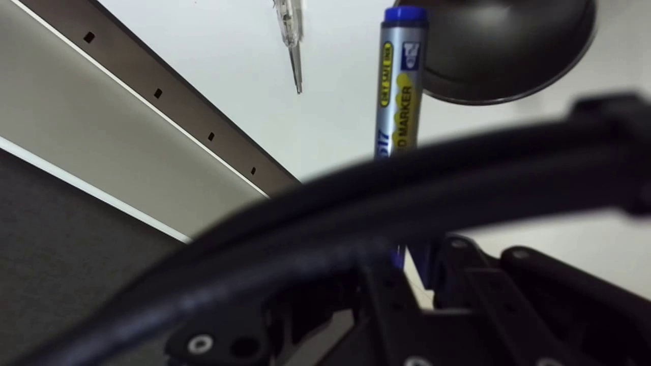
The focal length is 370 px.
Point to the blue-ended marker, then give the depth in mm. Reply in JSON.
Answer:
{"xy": [402, 92], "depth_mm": 141}

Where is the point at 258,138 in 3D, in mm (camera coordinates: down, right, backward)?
(-60, -90, -481)

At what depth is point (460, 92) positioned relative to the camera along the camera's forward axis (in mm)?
207

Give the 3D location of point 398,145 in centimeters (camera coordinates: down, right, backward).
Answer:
(-1.6, 2.9, -15.1)

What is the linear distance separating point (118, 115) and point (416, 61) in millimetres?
487

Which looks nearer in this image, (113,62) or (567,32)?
(567,32)

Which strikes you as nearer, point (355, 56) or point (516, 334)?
point (516, 334)

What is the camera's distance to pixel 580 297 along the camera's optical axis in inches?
4.02

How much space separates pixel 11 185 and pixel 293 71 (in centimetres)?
36.7

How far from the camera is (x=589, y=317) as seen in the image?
3.97 inches

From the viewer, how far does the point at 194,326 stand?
87mm

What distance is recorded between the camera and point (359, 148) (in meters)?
0.440

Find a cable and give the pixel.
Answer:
(355, 213)

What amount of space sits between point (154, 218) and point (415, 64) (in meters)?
0.510

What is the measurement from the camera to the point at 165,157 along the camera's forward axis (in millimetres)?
559

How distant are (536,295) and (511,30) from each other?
15.7 cm

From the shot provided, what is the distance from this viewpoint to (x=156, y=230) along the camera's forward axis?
577 millimetres

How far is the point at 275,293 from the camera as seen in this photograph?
9.8 centimetres

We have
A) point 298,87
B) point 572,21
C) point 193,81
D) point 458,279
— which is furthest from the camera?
point 193,81
